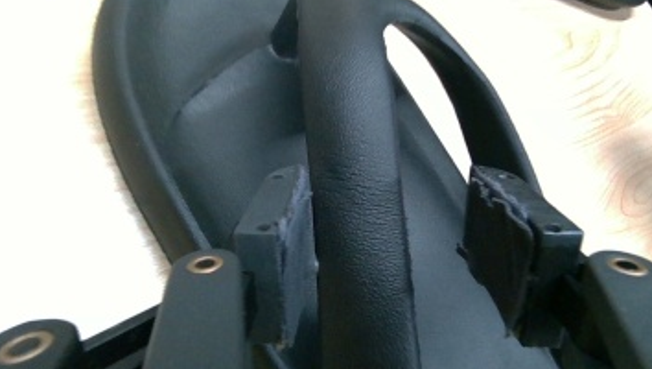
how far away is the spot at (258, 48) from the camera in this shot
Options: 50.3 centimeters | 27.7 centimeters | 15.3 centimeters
15.3 centimeters

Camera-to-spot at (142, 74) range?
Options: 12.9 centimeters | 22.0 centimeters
12.9 centimeters

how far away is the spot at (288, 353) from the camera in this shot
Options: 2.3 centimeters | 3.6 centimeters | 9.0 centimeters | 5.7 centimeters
9.0 centimeters

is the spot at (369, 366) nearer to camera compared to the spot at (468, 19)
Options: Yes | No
Yes

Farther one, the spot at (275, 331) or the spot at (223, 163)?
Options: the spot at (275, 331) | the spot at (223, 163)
the spot at (223, 163)

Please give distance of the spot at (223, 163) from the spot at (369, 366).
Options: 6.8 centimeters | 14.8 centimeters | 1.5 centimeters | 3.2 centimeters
6.8 centimeters

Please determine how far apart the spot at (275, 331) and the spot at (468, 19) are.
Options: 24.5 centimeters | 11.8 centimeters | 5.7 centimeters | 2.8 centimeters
24.5 centimeters

